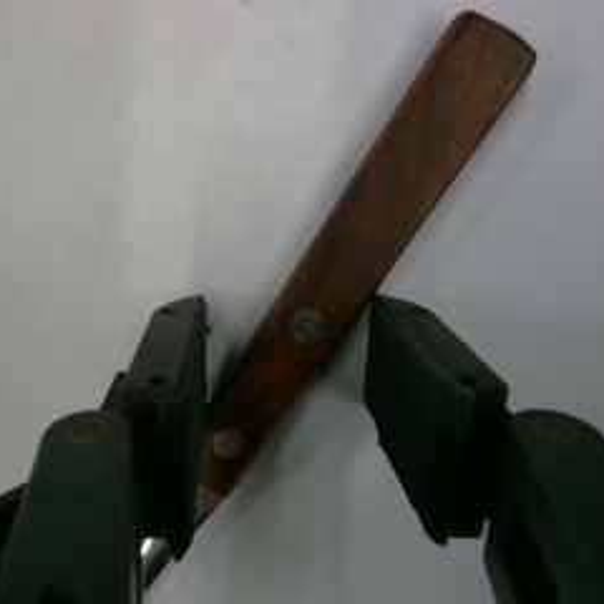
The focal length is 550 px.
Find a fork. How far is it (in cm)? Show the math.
Position in the image: (378, 227)
Opposite edges: (311, 245), (376, 288)
Size in the image = √((376 − 311)² + (288 − 245)²) = 78 px
Real size ≈ 1.5 cm
Distance = focal length × real size ÷ size in the image = 550 × 1.5 ÷ 78 = 10.6 cm
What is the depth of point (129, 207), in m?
0.11
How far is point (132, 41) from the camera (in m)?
0.10
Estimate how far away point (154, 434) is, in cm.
6.8
